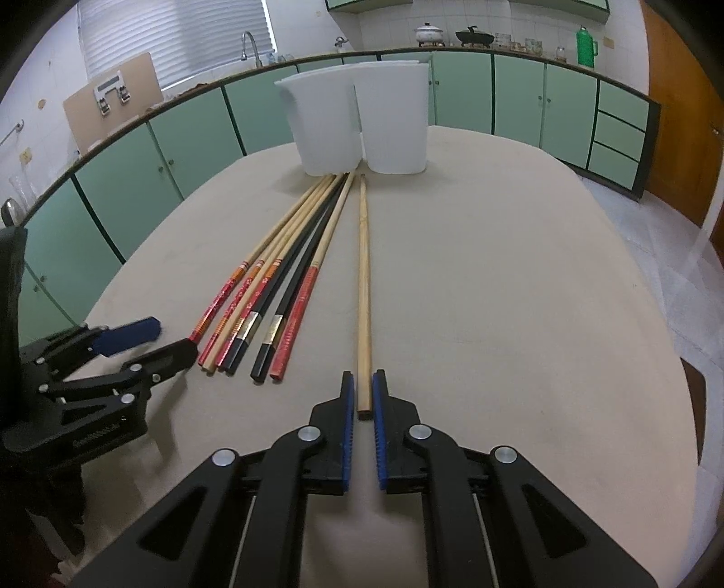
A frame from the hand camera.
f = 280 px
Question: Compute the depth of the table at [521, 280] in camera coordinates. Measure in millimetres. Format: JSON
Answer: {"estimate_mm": 146}

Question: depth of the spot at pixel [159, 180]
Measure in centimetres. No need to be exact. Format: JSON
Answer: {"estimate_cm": 96}

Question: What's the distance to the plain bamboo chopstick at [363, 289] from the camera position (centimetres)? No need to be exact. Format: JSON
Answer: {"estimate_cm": 16}

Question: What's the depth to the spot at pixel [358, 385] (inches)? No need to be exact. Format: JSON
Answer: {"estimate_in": 5}

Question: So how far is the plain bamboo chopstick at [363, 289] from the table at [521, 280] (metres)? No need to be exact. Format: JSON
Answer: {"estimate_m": 0.09}

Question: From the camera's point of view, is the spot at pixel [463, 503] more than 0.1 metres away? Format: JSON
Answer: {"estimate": false}

